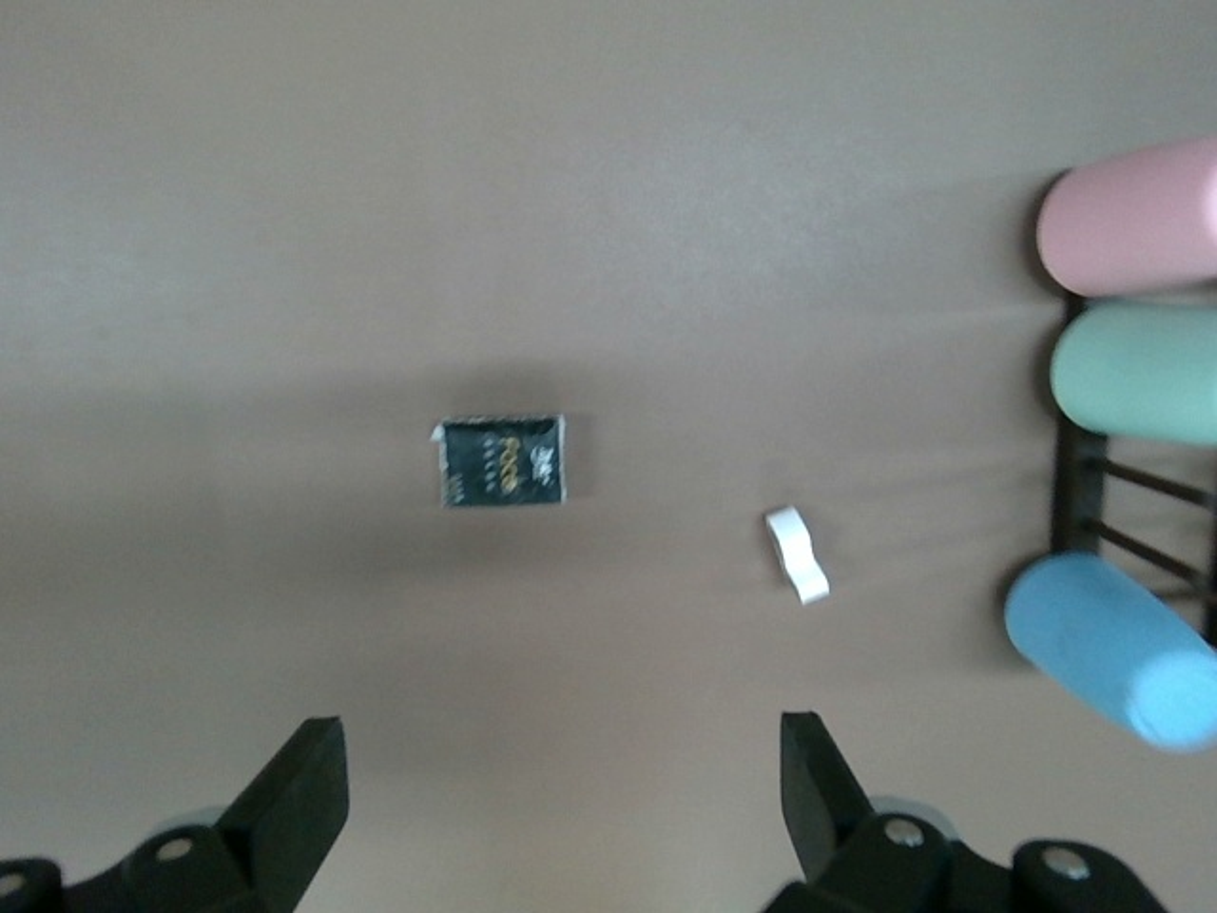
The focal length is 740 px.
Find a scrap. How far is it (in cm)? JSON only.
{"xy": [799, 556], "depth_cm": 45.6}
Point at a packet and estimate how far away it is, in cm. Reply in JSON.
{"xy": [501, 465], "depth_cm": 44.1}
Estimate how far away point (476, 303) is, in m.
0.445
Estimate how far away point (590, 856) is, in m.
0.525
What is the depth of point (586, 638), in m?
0.490
